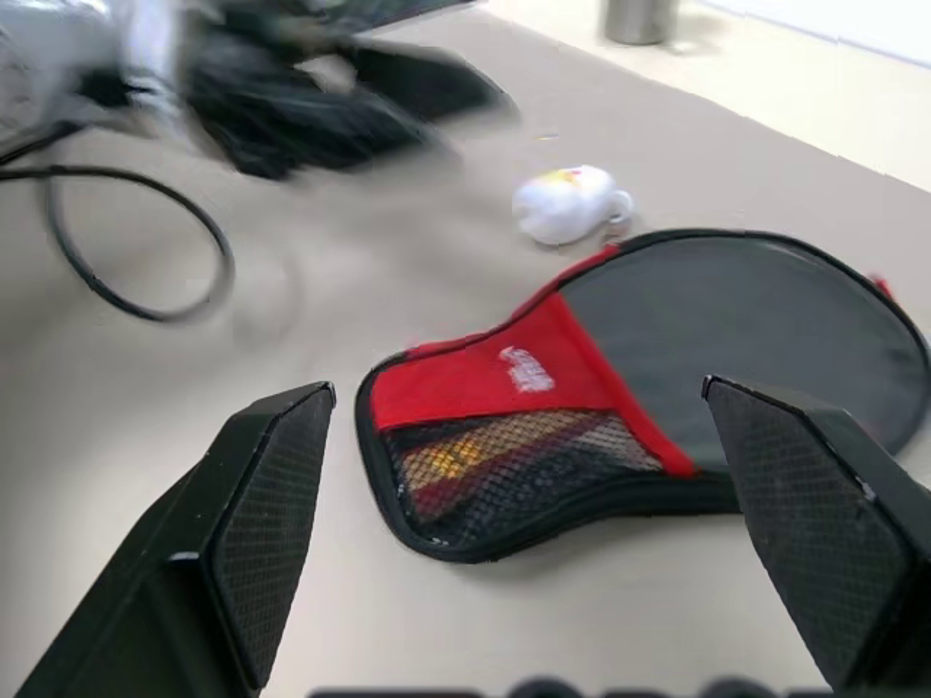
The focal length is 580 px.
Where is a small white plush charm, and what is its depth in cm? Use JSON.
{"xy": [569, 204], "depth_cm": 34.5}
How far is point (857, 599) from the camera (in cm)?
6.7
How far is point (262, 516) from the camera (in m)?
0.071
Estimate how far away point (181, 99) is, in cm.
23.6
